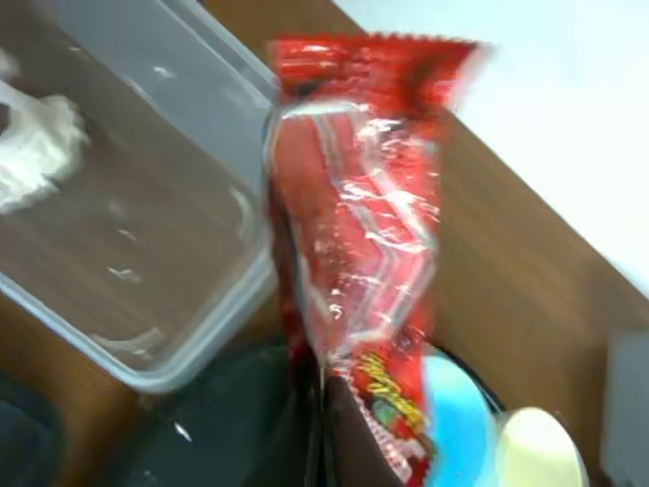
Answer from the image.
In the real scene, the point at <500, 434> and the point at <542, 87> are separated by 36 cm, point to point.
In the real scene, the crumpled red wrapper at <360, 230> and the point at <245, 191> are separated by 27 cm, point to point.
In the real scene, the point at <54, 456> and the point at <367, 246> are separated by 24 cm, point to point.
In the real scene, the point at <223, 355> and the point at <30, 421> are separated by 11 cm, point to point.
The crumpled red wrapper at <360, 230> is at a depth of 10 cm.
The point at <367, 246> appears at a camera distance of 10 cm.
